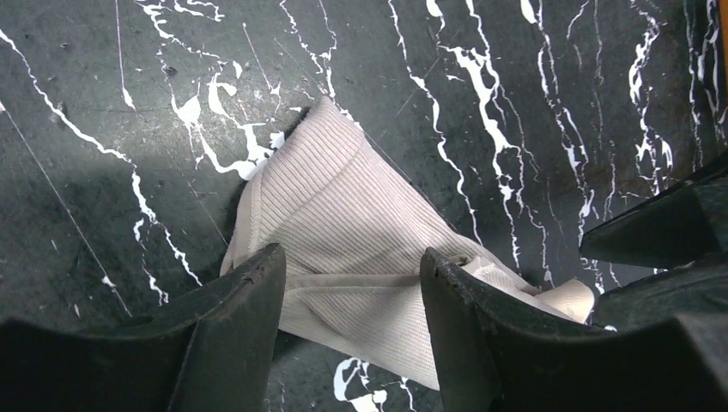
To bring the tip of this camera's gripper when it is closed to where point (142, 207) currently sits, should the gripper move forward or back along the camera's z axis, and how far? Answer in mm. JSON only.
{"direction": "back", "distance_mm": 19}

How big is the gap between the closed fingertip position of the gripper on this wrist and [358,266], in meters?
0.014

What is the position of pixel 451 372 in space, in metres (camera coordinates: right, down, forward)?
(0.025, 0.044, 0.099)

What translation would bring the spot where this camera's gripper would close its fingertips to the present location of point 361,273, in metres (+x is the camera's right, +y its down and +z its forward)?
(0.004, 0.010, 0.013)

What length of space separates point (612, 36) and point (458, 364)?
0.274m

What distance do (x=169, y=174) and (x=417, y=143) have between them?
0.112m

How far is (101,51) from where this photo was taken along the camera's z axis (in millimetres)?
121

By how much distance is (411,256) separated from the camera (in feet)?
0.549

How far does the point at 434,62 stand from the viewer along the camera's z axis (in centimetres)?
18.5

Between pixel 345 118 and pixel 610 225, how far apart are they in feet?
0.485

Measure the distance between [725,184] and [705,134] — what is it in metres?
0.232

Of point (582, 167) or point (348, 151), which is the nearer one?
point (348, 151)

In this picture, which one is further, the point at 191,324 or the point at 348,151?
the point at 348,151

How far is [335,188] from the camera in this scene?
0.149m

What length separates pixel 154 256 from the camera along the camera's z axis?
5.26 inches

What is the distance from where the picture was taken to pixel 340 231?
0.502 ft

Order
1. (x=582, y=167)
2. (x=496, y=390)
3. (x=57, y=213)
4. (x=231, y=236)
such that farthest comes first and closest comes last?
1. (x=582, y=167)
2. (x=231, y=236)
3. (x=57, y=213)
4. (x=496, y=390)

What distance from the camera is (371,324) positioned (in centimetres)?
15.7

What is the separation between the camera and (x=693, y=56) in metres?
0.310

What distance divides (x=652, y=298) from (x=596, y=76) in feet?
0.568

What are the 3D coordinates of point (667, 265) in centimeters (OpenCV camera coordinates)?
(15.8, 2.9, 18.7)

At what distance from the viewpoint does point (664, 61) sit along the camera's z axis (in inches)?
11.39

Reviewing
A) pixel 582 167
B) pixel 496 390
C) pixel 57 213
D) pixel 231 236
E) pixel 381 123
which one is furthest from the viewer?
pixel 582 167

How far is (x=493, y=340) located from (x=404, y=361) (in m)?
0.106

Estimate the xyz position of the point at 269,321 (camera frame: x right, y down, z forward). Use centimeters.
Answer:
(-2.8, 3.6, 12.0)

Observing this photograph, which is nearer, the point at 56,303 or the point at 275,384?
the point at 56,303

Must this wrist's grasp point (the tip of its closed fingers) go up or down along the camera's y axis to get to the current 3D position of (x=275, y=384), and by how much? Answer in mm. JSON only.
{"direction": "down", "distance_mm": 58}
